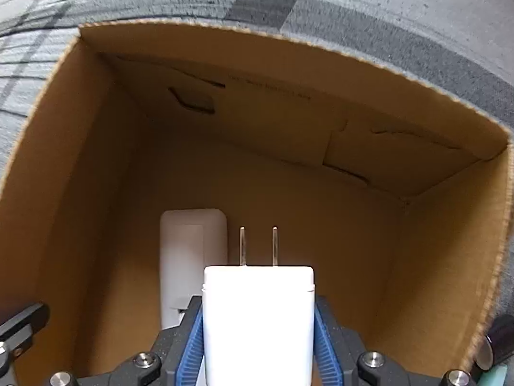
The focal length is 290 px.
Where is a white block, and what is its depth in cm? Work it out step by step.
Pixel: (258, 309)
Edge pixels: (203, 329), (312, 329)
Span in pixels = 312 − 203 = 109 px
Real span ≈ 4.0 cm
Depth = focal length × real span ÷ span in pixels = 290 × 4.0 ÷ 109 = 10.6 cm
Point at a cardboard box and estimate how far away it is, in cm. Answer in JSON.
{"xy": [383, 182], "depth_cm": 17.8}
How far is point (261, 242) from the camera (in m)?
0.194
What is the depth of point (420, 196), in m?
0.170
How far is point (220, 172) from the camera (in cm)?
20.1
